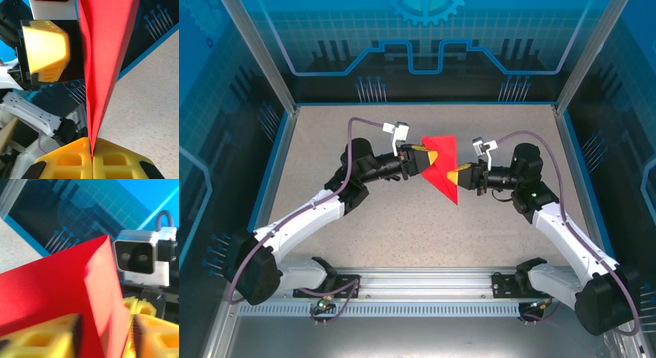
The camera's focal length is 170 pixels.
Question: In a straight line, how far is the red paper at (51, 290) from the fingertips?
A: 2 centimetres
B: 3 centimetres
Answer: B

